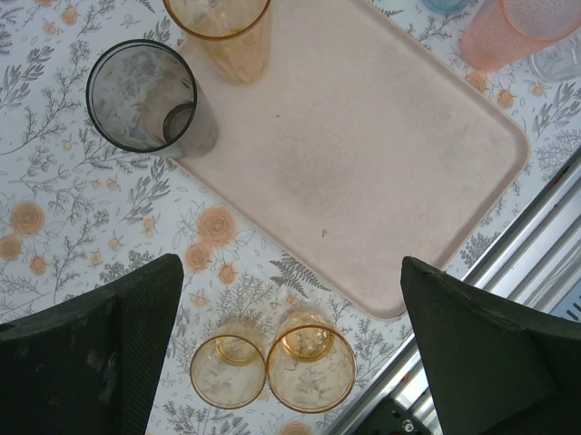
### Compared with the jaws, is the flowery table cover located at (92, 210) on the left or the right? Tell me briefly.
Going by the photo, left.

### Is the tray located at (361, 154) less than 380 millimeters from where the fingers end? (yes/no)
yes

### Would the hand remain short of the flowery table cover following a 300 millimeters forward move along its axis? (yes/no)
no

